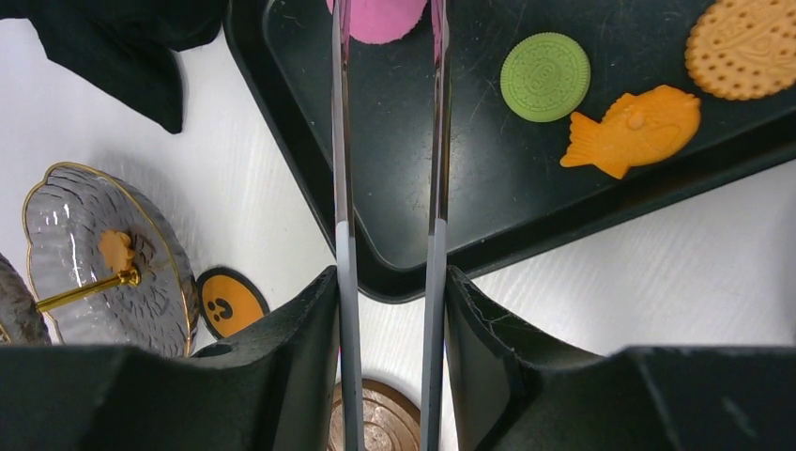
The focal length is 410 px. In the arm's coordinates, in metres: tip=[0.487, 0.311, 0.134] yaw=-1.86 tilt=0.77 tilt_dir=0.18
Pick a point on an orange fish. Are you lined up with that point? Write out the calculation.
Orange fish: at (648, 127)
Going straight down, the gripper lands at: (468, 217)
Error right in the picture ≈ 0.089 m
Error up in the picture ≈ 0.054 m
Picture right, in the arm's axes = (cos(yaw), sin(yaw)) = (cos(-1.86), sin(-1.86)) = (-0.285, -0.958)
Picture up, in the arm's axes = (-sin(yaw), cos(yaw)) = (0.958, -0.285)
Move = error right * picture right + error up * picture up = 0.089 * (-0.285, -0.958) + 0.054 * (0.958, -0.285) = (0.026, -0.101) m
Goal = tip + move = (0.487, 0.311) + (0.026, -0.101) = (0.513, 0.210) m
Distance to move = sqrt(0.026^2 + (-0.101)^2) = 0.104 m
Lined up (within 0.02 m)? 0.104 >= 0.02, so no
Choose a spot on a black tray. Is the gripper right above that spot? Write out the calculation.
Black tray: at (528, 204)
Going straight down, the gripper lands at: (468, 217)
Error right in the picture ≈ 0.035 m
Error up in the picture ≈ 0.011 m
Picture right, in the arm's axes = (cos(yaw), sin(yaw)) = (cos(-1.86), sin(-1.86)) = (-0.285, -0.958)
Picture up, in the arm's axes = (-sin(yaw), cos(yaw)) = (0.958, -0.285)
Move = error right * picture right + error up * picture up = 0.035 * (-0.285, -0.958) + 0.011 * (0.958, -0.285) = (0.001, -0.037) m
Goal = tip + move = (0.487, 0.311) + (0.001, -0.037) = (0.488, 0.274) m
Distance to move = sqrt(0.001^2 + (-0.037)^2) = 0.037 m
Lined up (within 0.02 m)? 0.037 >= 0.02, so no
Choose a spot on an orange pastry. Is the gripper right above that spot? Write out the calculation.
Orange pastry: at (742, 41)
Going straight down, the gripper lands at: (468, 217)
Error right in the picture ≈ 0.121 m
Error up in the picture ≈ 0.089 m
Picture right, in the arm's axes = (cos(yaw), sin(yaw)) = (cos(-1.86), sin(-1.86)) = (-0.285, -0.958)
Picture up, in the arm's axes = (-sin(yaw), cos(yaw)) = (0.958, -0.285)
Move = error right * picture right + error up * picture up = 0.121 * (-0.285, -0.958) + 0.089 * (0.958, -0.285) = (0.051, -0.141) m
Goal = tip + move = (0.487, 0.311) + (0.051, -0.141) = (0.538, 0.170) m
Distance to move = sqrt(0.051^2 + (-0.141)^2) = 0.150 m
Lined up (within 0.02 m)? 0.150 >= 0.02, so no
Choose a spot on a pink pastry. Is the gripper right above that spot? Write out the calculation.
Pink pastry: at (382, 21)
Going straight down, the gripper lands at: (468, 217)
Error right in the picture ≈ -0.043 m
Error up in the picture ≈ 0.110 m
Picture right, in the arm's axes = (cos(yaw), sin(yaw)) = (cos(-1.86), sin(-1.86)) = (-0.285, -0.958)
Picture up, in the arm's axes = (-sin(yaw), cos(yaw)) = (0.958, -0.285)
Move = error right * picture right + error up * picture up = -0.043 * (-0.285, -0.958) + 0.110 * (0.958, -0.285) = (0.118, 0.010) m
Goal = tip + move = (0.487, 0.311) + (0.118, 0.010) = (0.605, 0.321) m
Distance to move = sqrt(0.118^2 + 0.010^2) = 0.118 m
Lined up (within 0.02 m)? 0.118 >= 0.02, so no
